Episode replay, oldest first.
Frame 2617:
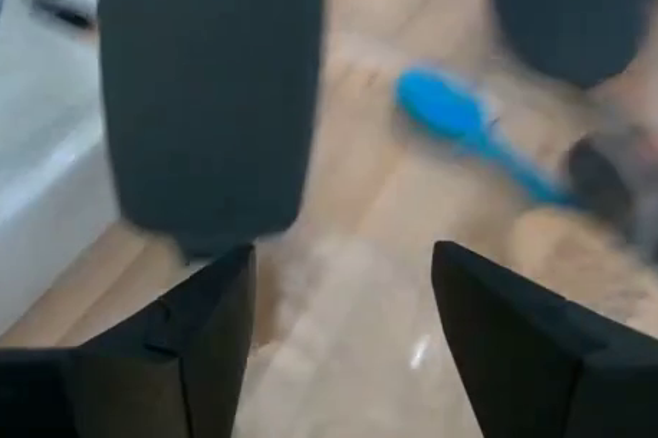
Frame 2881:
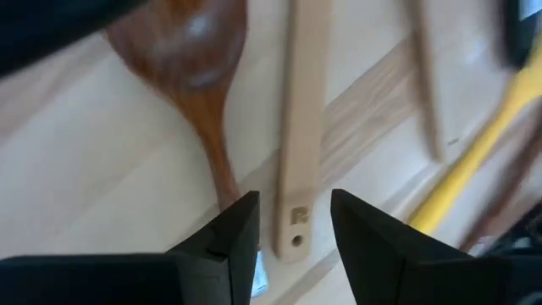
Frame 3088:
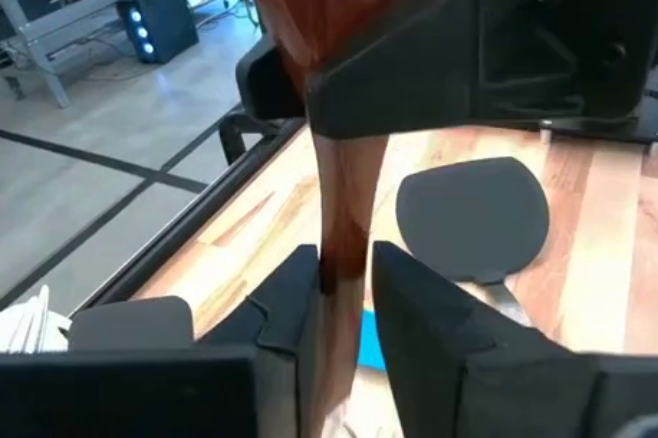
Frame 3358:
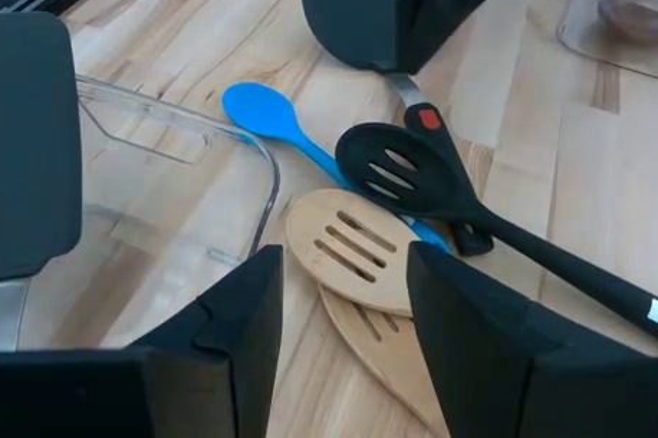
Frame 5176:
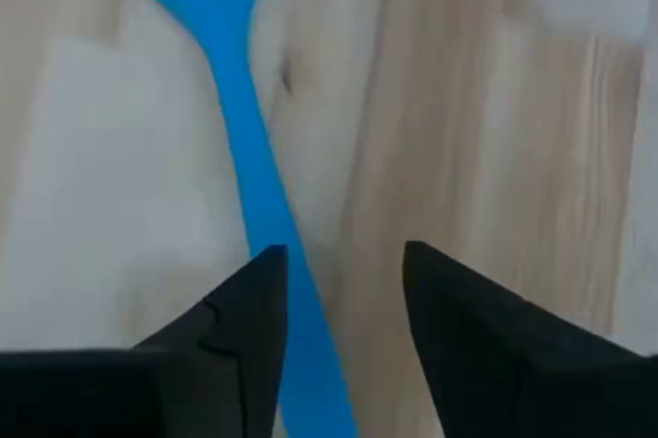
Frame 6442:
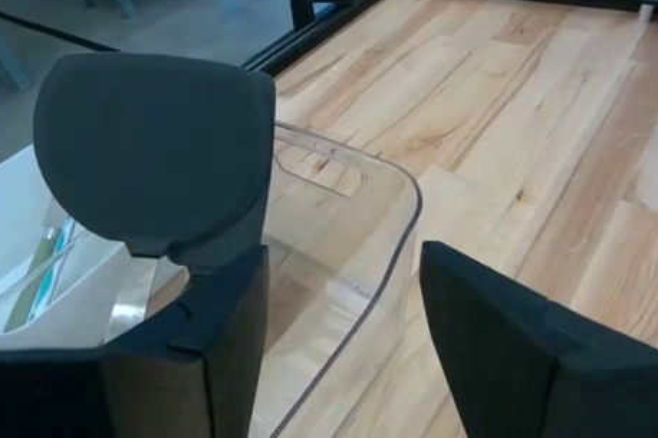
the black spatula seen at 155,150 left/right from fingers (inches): 4 left
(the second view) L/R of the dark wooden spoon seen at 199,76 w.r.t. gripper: left
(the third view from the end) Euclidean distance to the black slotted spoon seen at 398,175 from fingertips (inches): 8
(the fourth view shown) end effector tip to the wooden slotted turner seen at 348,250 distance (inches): 7
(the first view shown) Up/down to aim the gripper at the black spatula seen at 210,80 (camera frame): up
